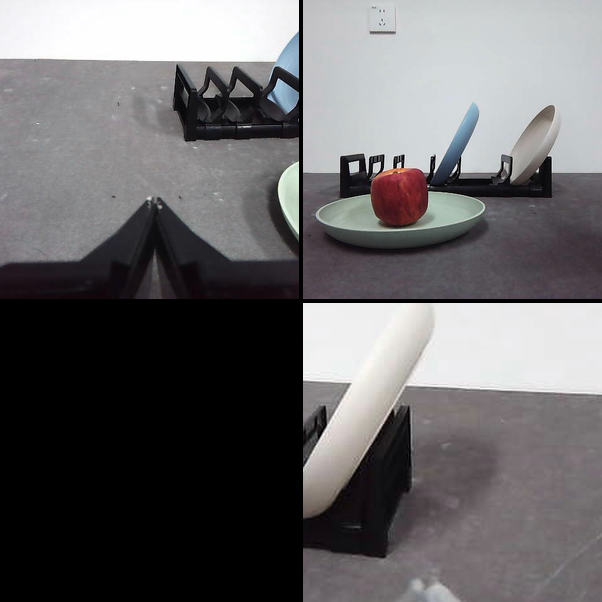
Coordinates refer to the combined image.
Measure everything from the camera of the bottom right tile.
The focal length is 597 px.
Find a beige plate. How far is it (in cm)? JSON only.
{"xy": [364, 423], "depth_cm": 37.5}
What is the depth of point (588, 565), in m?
0.429
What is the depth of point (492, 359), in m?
0.776
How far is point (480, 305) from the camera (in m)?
0.752
